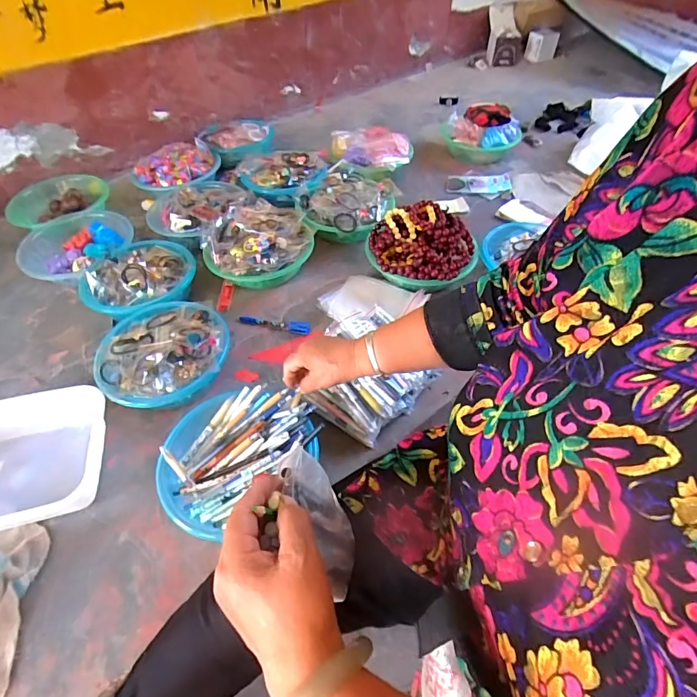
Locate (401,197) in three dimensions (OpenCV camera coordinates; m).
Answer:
(0.131, -0.375, 1.066)

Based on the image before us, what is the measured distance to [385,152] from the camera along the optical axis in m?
1.18

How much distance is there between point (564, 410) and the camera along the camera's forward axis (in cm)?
22.5

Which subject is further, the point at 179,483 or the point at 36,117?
the point at 36,117

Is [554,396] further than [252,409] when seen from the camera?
No

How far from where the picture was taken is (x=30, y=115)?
3.806 ft

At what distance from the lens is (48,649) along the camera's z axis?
539 mm

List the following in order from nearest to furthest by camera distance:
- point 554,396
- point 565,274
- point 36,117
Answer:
1. point 554,396
2. point 565,274
3. point 36,117

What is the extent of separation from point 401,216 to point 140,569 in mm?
768

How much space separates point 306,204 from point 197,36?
0.71 m

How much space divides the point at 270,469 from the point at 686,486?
51.7 cm

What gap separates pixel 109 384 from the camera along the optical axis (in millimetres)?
704

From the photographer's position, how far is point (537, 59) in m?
1.95

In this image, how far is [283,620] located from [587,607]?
6.36 inches

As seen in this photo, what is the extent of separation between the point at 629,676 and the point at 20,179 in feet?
5.13

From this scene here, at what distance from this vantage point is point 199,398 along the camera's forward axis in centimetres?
76.7

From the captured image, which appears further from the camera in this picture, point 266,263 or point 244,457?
point 266,263

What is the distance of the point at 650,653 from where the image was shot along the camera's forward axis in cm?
17.1

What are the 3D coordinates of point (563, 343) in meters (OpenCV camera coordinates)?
(0.123, -0.003, 0.245)

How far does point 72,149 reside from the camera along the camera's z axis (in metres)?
1.26

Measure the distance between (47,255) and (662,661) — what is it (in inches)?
49.49

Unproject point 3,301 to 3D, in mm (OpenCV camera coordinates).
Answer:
(-787, -106, 976)

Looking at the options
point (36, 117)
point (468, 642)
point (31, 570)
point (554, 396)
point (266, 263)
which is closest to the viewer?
point (554, 396)
